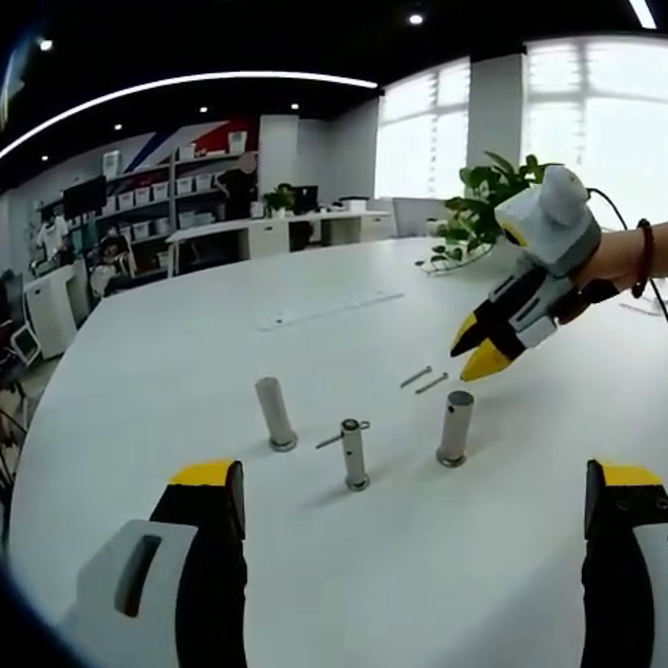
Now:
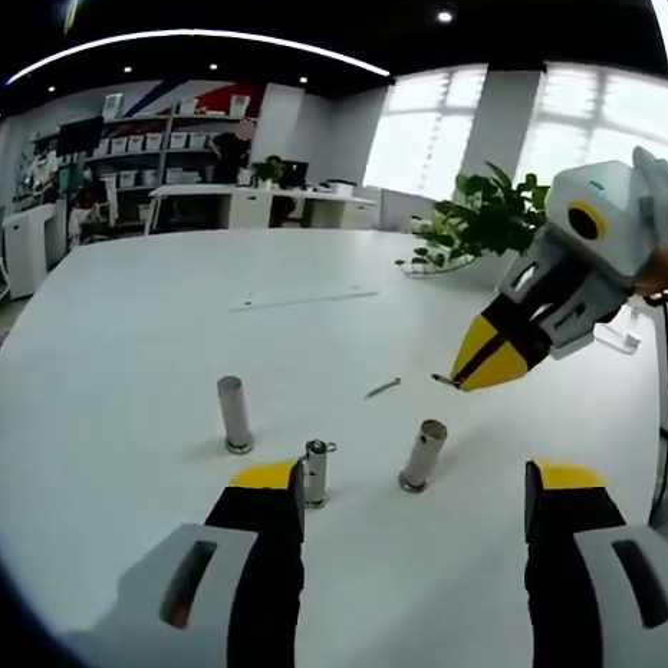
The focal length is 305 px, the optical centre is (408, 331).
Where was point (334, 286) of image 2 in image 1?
[359, 295]
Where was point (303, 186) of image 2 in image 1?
[317, 208]
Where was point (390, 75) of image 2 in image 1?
[378, 86]
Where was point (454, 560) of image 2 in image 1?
[496, 527]
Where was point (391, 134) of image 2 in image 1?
[392, 143]
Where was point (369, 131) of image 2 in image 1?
[370, 144]
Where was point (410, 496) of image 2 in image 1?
[449, 470]
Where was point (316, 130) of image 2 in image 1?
[318, 152]
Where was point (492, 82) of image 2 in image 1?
[477, 74]
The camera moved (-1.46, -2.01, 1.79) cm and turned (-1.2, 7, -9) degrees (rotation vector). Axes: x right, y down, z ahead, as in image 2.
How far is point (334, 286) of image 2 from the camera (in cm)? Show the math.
Match in image 1: (359, 295)
Lens distortion: small
Corrected for the turn = (359, 295) rotated by (1.2, -7, 9) degrees = (327, 277)
Parallax in y = 277 - 286 = -9 px, too small to triangulate
Estimated depth ≈ 57.4 cm
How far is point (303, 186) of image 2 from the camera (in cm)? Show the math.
Match in image 1: (317, 208)
Lens distortion: too large to triangulate
Estimated depth ≈ 334.0 cm
